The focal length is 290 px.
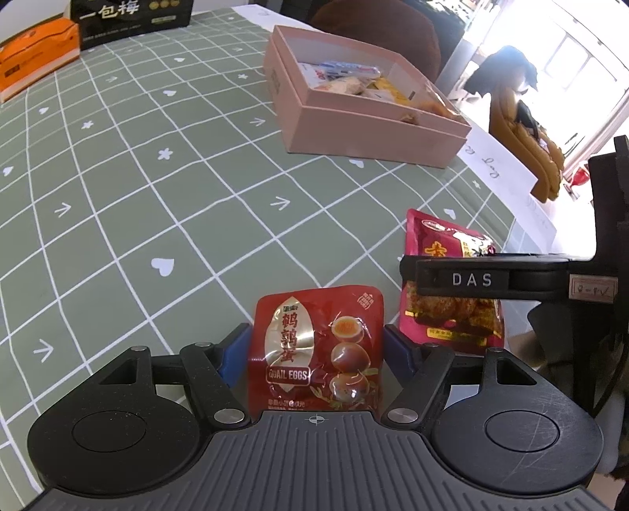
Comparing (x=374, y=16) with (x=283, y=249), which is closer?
(x=283, y=249)

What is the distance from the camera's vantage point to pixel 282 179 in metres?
0.24

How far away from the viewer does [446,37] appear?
137.8 cm

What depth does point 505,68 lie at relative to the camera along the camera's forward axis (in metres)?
1.27

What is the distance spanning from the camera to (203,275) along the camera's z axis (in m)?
0.18

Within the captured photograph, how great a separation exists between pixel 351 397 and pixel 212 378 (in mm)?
74

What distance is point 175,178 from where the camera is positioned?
0.21 metres

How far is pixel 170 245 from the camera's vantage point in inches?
7.04

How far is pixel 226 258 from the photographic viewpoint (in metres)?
0.19

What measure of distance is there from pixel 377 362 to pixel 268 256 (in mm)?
102

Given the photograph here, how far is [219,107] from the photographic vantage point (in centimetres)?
26.7

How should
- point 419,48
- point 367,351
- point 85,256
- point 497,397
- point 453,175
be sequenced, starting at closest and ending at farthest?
point 497,397, point 367,351, point 85,256, point 453,175, point 419,48

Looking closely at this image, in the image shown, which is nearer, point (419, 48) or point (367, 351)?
point (367, 351)

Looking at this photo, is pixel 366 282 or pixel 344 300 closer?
pixel 344 300

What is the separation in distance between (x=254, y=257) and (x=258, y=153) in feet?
0.35

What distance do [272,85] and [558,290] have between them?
33.2 cm

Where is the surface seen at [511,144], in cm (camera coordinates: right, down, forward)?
(122.5, -71.8, 144.0)

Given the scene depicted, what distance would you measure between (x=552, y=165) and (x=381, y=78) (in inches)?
67.30

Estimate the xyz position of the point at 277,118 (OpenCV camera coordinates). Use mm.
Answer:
(-39, -147, 279)

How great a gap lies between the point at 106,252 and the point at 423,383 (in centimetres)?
19.6

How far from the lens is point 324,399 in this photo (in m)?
0.12

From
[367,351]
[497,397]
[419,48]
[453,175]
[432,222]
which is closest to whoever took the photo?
[497,397]

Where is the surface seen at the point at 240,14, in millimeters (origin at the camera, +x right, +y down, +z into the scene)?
(-164, -539, 463)
